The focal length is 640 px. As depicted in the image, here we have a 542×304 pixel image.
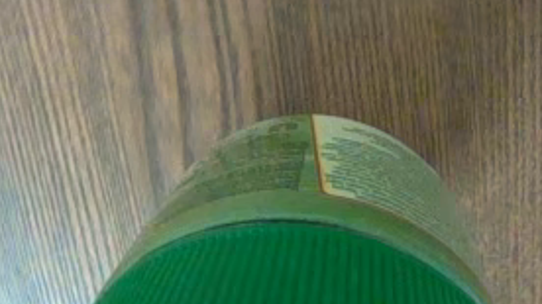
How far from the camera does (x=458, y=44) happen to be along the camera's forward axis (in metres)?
0.177

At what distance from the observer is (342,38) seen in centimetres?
17.6

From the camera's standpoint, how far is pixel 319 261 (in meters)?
0.074

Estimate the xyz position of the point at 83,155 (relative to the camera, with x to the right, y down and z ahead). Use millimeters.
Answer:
(-53, 1, 179)

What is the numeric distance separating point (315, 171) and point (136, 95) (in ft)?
0.297

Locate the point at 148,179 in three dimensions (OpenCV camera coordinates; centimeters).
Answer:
(-3.5, 0.8, 18.2)

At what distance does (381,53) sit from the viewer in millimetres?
177

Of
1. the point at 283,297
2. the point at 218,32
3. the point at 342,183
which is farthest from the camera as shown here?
the point at 218,32

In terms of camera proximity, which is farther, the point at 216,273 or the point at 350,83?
the point at 350,83

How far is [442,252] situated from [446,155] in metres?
0.096

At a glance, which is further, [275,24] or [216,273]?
[275,24]

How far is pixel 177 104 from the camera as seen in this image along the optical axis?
0.178 meters

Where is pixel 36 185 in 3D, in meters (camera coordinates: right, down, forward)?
(-0.067, 0.010, 0.181)

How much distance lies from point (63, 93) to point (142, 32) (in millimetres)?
28

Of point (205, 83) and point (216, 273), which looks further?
point (205, 83)

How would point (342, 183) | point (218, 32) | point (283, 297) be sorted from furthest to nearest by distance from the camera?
1. point (218, 32)
2. point (342, 183)
3. point (283, 297)

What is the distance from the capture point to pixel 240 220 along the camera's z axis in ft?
0.272

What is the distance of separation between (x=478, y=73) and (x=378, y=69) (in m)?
0.028

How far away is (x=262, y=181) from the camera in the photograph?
9.5 centimetres

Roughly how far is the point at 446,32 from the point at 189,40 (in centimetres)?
7.0

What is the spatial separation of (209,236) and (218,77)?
101mm

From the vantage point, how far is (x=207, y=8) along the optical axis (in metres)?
0.172

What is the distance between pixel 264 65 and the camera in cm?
17.6
